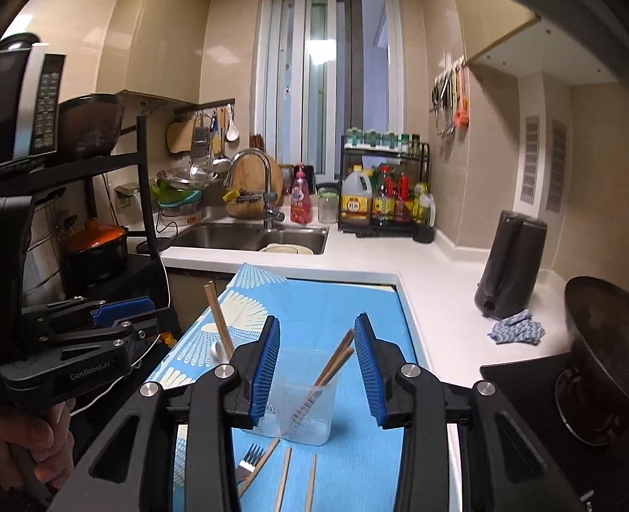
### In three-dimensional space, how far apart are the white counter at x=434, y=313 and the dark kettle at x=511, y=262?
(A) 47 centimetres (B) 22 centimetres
B

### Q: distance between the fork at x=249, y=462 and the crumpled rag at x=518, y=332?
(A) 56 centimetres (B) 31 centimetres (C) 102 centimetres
A

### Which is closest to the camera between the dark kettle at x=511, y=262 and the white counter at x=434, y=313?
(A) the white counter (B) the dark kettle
B

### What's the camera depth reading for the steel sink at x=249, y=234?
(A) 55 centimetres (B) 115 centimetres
B

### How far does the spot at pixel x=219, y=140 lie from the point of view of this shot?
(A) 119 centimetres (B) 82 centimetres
A

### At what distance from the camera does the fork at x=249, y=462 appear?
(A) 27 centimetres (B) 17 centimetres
A

